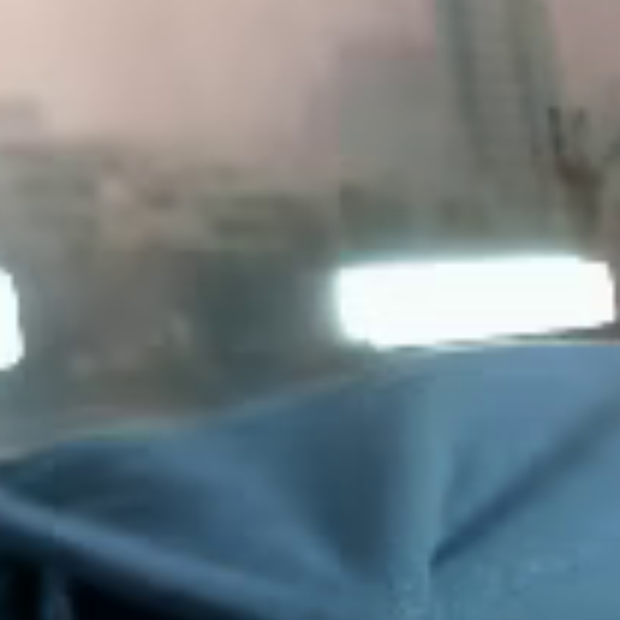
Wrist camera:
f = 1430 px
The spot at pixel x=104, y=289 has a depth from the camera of 0.35 m.
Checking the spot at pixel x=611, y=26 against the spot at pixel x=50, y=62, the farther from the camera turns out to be the spot at pixel x=611, y=26.
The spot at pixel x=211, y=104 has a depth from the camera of 0.38 m.
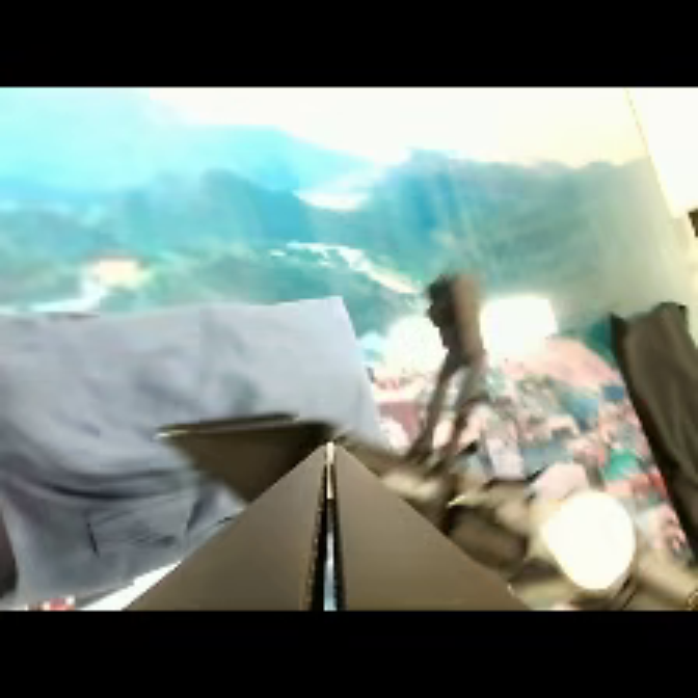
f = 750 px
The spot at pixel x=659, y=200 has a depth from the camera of 1.16 m.
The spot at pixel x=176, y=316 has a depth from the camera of 0.60 m.
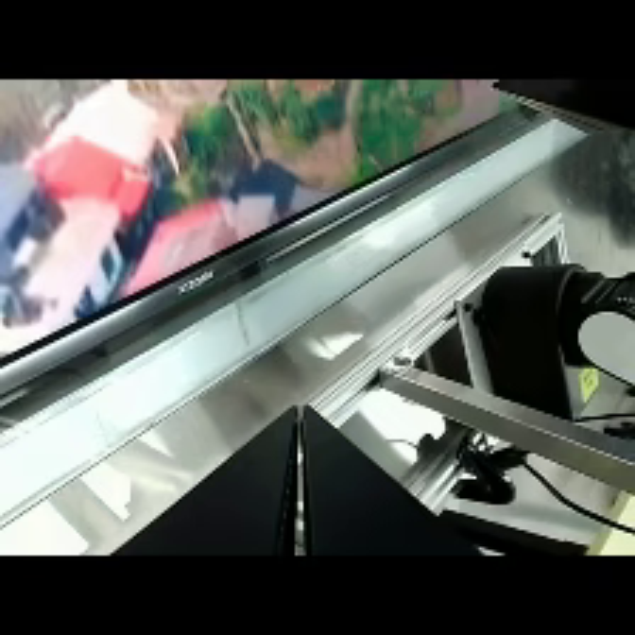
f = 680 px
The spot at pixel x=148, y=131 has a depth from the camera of 0.40 m.
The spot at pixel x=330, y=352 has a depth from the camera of 0.50 m.
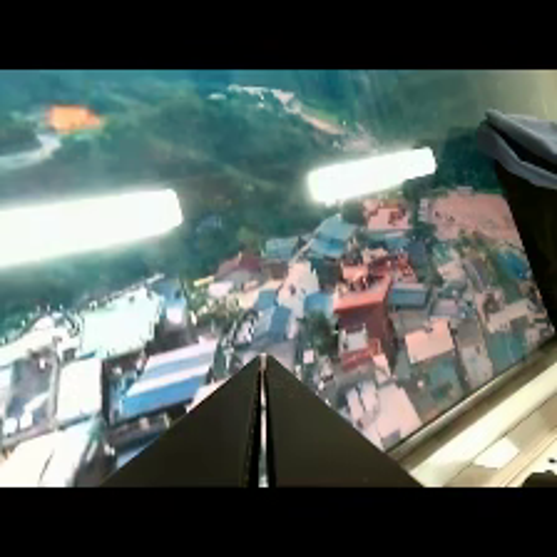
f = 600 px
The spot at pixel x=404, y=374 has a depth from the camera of 0.75 m.
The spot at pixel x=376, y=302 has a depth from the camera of 0.74 m.
